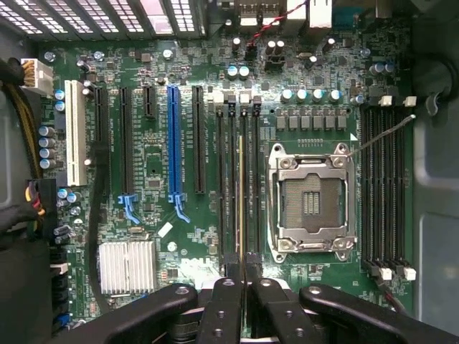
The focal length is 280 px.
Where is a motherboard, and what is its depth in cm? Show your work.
Location: (233, 132)
Opposite edges: (45, 175), (412, 164)
Span in the image = √((412 - 45)² + (175 - 164)²) = 367 px
True span ≈ 31.8 cm
Depth = focal length × true span / span in the image = 280 × 31.8 / 367 = 24.3 cm
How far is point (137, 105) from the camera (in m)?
0.241
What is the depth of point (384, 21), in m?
0.227
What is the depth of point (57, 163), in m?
0.240
